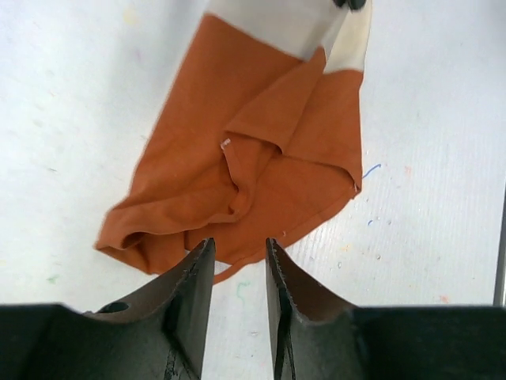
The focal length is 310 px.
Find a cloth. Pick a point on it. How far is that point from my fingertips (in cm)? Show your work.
Where the fingertips would meet: at (241, 243), depth: about 14.8 cm
Cloth: at (251, 157), depth: about 25.0 cm
Forward = object depth - fingertip depth = 25.0 - 14.8 = 10.2 cm
Right of the fingertips: about 0.3 cm
Down from the fingertips: about -5.2 cm
Distance = sqrt(forward^2 + right^2 + down^2) = sqrt(10.2^2 + 0.3^2 + (-5.2)^2) = 11.5 cm
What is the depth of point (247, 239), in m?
0.25
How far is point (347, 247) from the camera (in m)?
0.26
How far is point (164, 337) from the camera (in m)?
0.06
